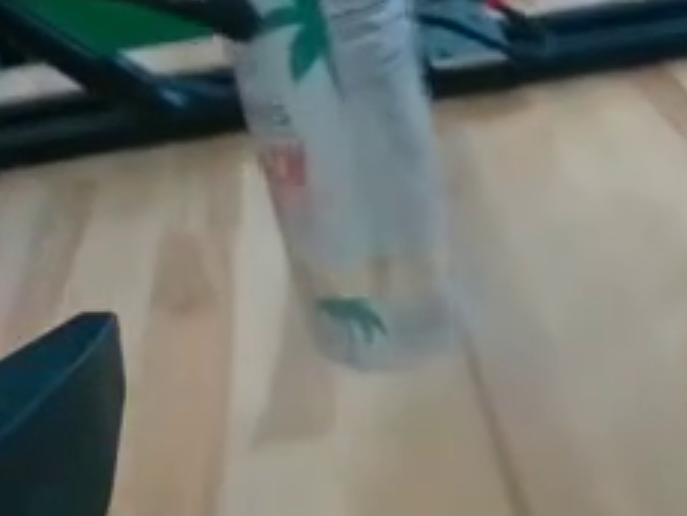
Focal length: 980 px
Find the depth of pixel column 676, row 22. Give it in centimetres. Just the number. 61.5
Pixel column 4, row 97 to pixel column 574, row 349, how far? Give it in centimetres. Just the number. 47.2
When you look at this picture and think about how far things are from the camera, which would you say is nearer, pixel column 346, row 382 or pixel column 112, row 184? pixel column 346, row 382
